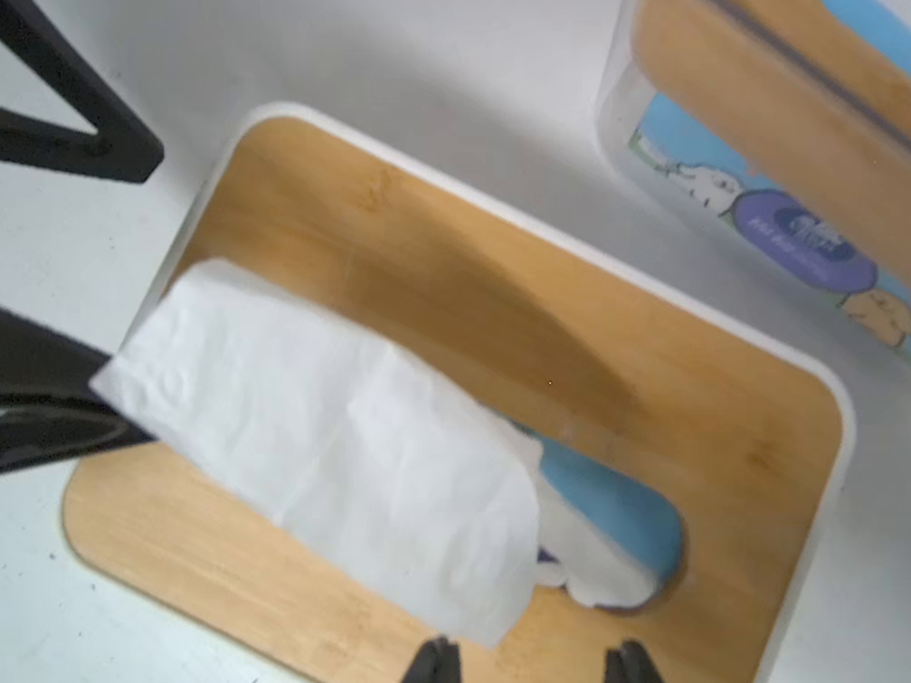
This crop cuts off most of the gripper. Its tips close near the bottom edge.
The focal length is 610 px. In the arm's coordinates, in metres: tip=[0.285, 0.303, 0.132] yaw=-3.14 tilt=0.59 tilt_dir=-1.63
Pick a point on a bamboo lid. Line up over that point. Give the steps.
Bamboo lid: at (728, 447)
Where the gripper would land: (519, 643)
Offset right in the image ≈ 0.054 m
Offset up in the image ≈ 0.030 m
Image right, in the arm's axes = (cos(yaw), sin(yaw)) = (cos(-3.14), sin(-3.14)) = (-1.000, -0.002)
Image up, in the arm's axes = (-sin(yaw), cos(yaw)) = (0.002, -1.000)
Move = offset right × image right + offset up × image up = 0.054 × (-1.000, -0.002) + 0.030 × (0.002, -1.000) = (-0.054, -0.030) m
New position = tip + move = (0.285, 0.303) + (-0.054, -0.030) = (0.231, 0.273) m
Length of the move = √((-0.054)² + (-0.030)²) = 0.062 m
Lined up before the move (within 0.02 m)? 0.062 ≥ 0.02, so no
